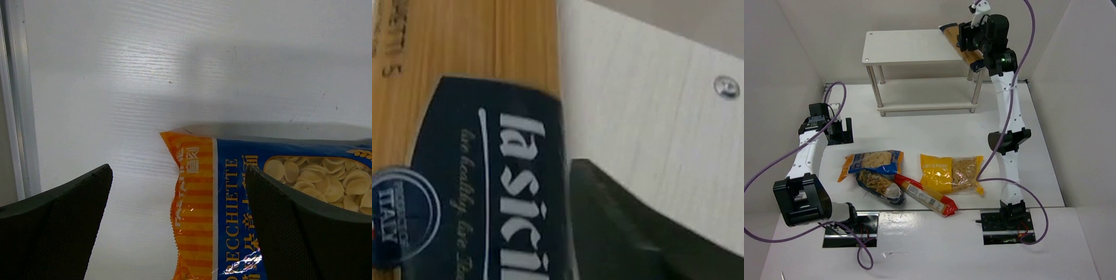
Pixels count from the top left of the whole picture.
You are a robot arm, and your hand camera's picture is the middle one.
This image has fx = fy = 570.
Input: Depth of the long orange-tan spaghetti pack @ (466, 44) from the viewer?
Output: 197 millimeters
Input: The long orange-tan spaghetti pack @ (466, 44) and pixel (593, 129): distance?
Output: 64 millimeters
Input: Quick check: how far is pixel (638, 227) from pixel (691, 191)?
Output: 133 millimeters
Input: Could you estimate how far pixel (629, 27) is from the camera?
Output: 261 millimeters
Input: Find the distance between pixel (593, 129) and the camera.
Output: 230 millimeters
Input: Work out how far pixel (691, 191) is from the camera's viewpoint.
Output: 227 millimeters
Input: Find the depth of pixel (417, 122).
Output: 179 millimeters
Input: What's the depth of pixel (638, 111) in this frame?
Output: 239 millimeters
